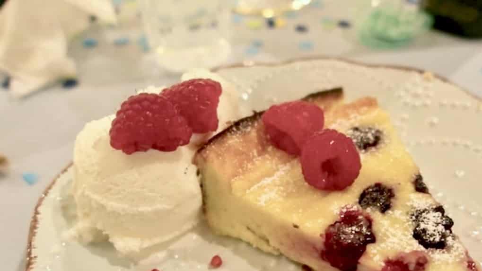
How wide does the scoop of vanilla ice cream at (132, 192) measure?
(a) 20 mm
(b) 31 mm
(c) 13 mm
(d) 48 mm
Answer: (d)
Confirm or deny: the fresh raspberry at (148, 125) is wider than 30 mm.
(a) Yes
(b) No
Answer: (b)
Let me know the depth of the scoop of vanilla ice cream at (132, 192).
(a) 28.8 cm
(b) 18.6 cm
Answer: (a)
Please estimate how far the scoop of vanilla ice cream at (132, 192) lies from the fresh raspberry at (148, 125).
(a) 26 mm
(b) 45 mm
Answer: (a)
